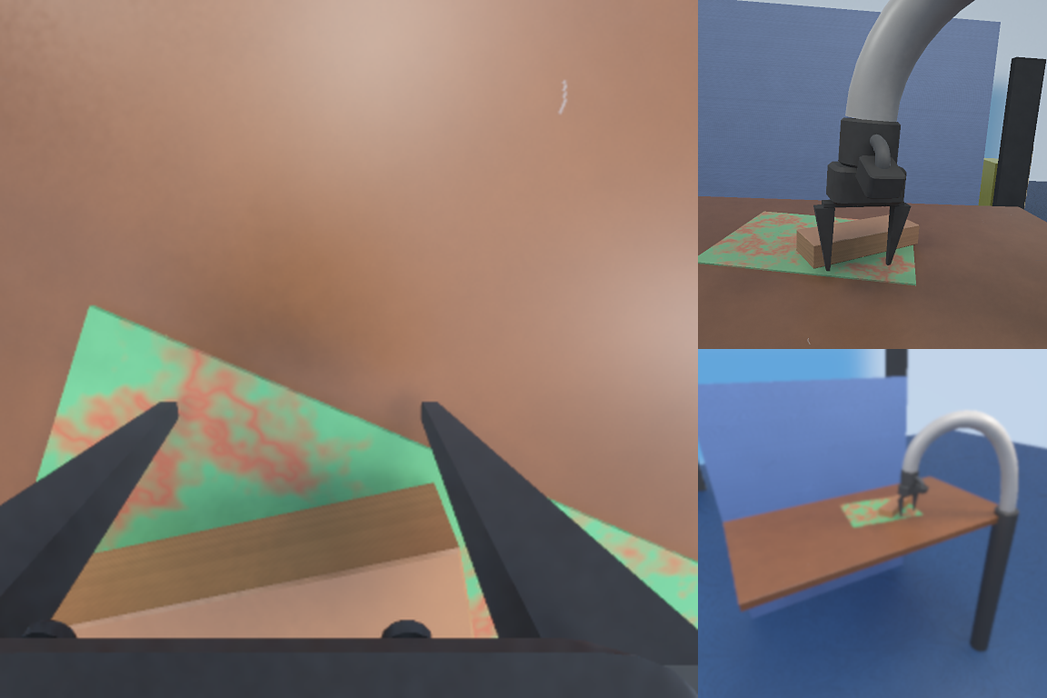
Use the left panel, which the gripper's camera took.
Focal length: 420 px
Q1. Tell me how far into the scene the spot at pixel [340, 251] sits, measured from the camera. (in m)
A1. Somewhere near 0.126 m.

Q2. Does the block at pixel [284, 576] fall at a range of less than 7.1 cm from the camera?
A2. No

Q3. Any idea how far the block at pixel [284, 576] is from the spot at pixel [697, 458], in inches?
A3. Around 6.1 in, point to point.

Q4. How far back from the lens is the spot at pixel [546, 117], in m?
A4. 0.117 m, roughly.

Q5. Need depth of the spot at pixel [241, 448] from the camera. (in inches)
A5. The depth is 5.7 in.

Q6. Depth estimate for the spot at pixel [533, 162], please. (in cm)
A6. Estimated at 12.1 cm.

